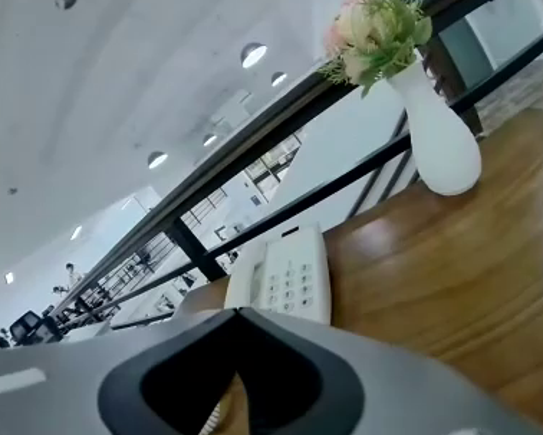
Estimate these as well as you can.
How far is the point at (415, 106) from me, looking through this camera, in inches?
Approximately 13.9 in.

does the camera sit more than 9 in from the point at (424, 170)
Yes.

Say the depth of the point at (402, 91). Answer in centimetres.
Looks like 34.7 cm.

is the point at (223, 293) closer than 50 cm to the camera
No.

